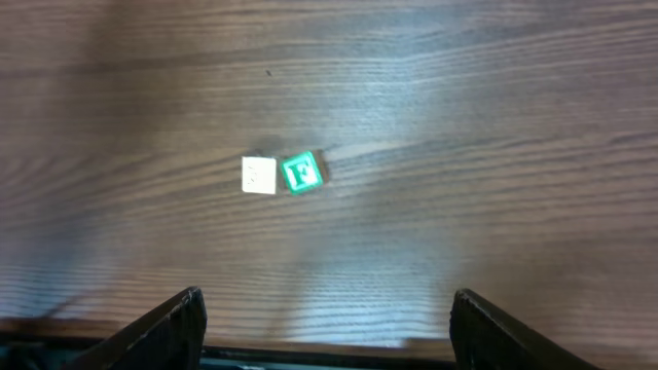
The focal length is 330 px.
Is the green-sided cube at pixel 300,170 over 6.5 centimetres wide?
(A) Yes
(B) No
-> (B) No
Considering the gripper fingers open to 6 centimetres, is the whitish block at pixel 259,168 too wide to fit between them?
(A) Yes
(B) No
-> (B) No
